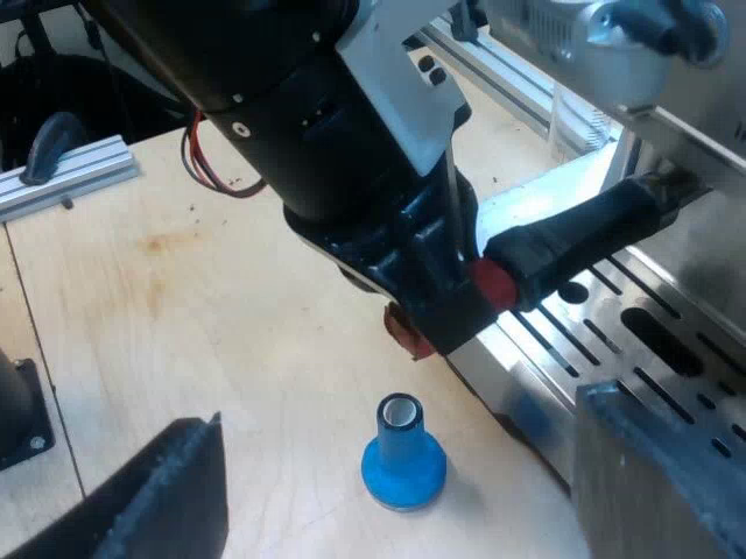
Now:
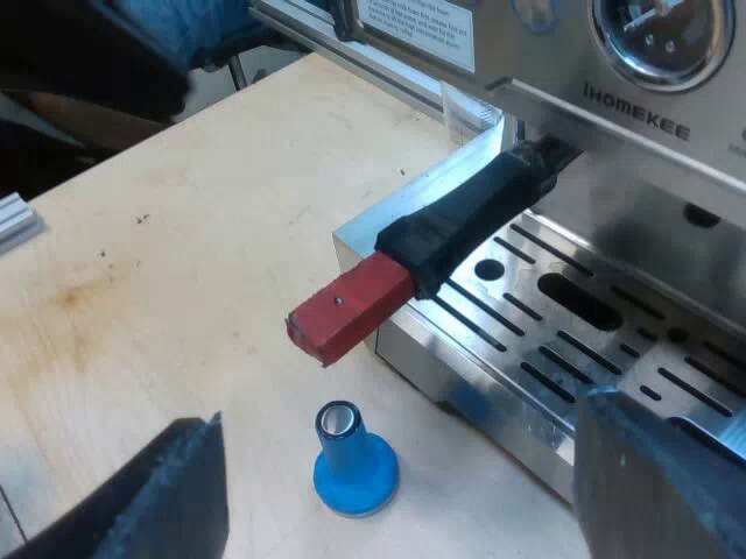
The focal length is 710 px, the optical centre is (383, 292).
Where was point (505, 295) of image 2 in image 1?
[585, 321]
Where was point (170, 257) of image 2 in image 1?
[255, 223]
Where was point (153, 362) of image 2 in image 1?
[223, 321]
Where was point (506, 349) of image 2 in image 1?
[578, 376]
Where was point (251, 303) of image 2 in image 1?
[325, 281]
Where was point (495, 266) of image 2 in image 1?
[580, 290]
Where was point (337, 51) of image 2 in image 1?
[449, 50]
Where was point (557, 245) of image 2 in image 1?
[647, 279]
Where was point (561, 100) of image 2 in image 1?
[706, 137]
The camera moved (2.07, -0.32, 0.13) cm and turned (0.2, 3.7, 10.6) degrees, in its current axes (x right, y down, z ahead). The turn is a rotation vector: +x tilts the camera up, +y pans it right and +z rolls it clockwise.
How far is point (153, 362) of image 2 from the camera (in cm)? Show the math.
Same point in image 1: (223, 321)
Lens distortion: small
Without the rotation = (223, 321) rotated by (-0.2, -3.7, -10.6) degrees = (183, 358)
Parallax in x = 183 - 153 = 30 px
Pixels from centre = 183 - 383 = -200 px
Depth = (focal length × move right - pixels from centre × move ahead) / parallax = (710 × 2.07 - (-200) × 0.13) / 30 = (1469.7 - (-26)) / 30 = 1495.7 / 30 = 49.9 cm
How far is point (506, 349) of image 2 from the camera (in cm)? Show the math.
Same point in image 1: (578, 376)
Lens distortion: small
Without the rotation = (578, 376) rotated by (-0.2, -3.7, -10.6) degrees = (542, 345)
Parallax in x = 542 - 506 = 36 px
Pixels from centre = 542 - 383 = 159 px
Depth = (focal length × move right - pixels from centre × move ahead) / parallax = (710 × 2.07 - 159 × 0.13) / 36 = (1469.7 - 20.67) / 36 = 1449.03 / 36 = 40.3 cm
